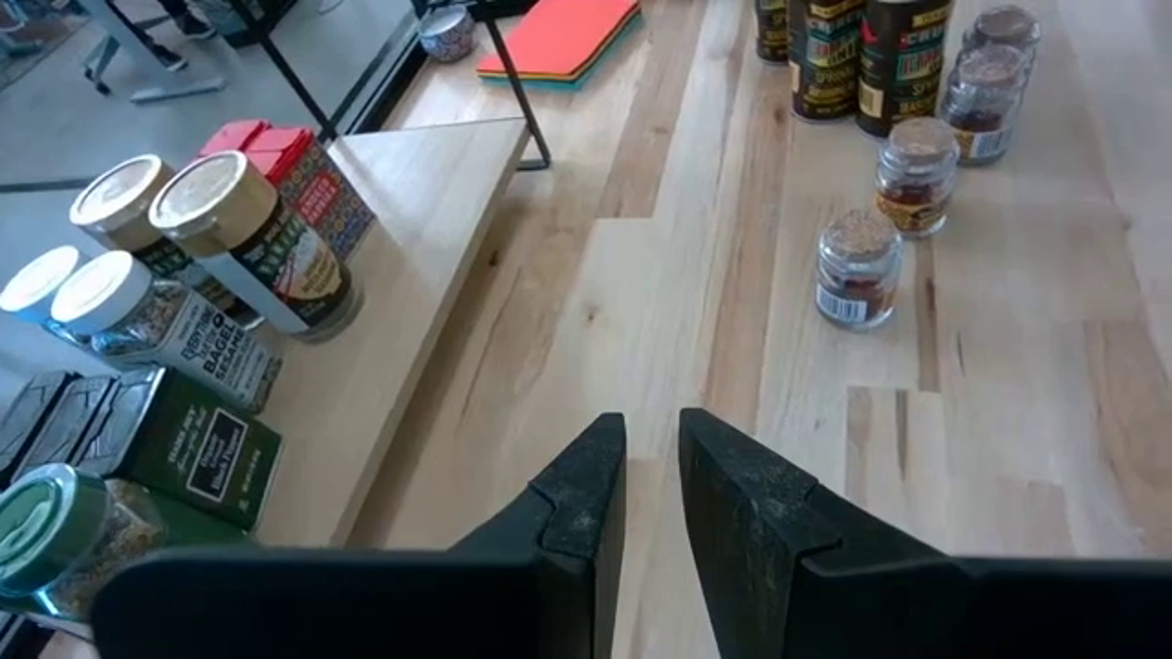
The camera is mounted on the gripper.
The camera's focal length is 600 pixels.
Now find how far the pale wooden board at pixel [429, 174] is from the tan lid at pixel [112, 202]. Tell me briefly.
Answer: It comes to 19.7 centimeters.
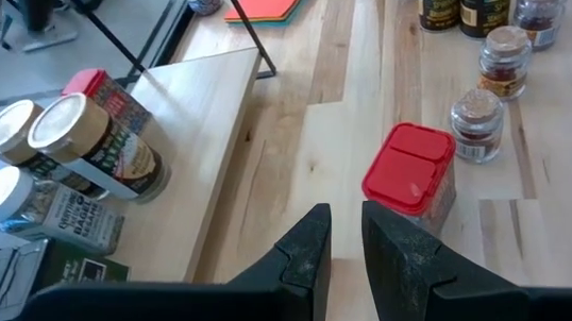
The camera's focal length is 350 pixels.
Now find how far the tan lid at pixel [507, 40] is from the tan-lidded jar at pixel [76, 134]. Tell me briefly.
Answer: It comes to 36.4 centimeters.
